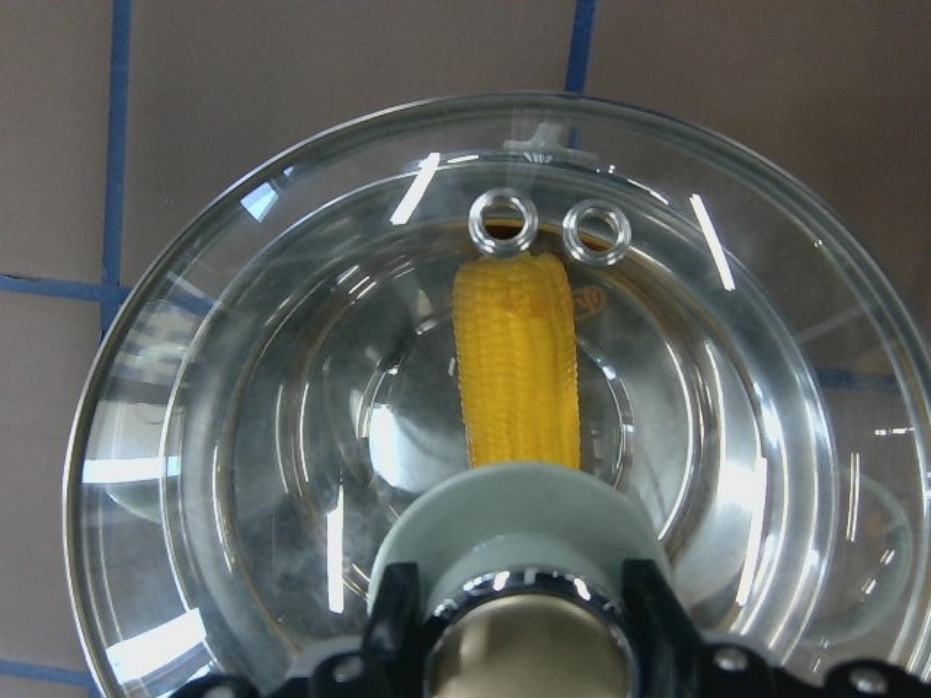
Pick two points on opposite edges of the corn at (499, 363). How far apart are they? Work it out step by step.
Actual span ≈ 4.8 cm
Edge pixels: (459, 366), (575, 358)
Span in the image = sqrt((575 - 459)^2 + (366 - 358)^2) = 116 px
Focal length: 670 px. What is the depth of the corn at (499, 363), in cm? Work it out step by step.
Depth = focal length * actual span / span in the image = 670 * 4.8 / 116 = 27.7 cm
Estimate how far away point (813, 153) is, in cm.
34.3
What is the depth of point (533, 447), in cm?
27.3
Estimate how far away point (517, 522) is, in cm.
15.3
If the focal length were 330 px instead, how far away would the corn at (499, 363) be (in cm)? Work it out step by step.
Depth = focal length * actual span / span in the image = 330 * 4.8 / 116 = 13.7 cm
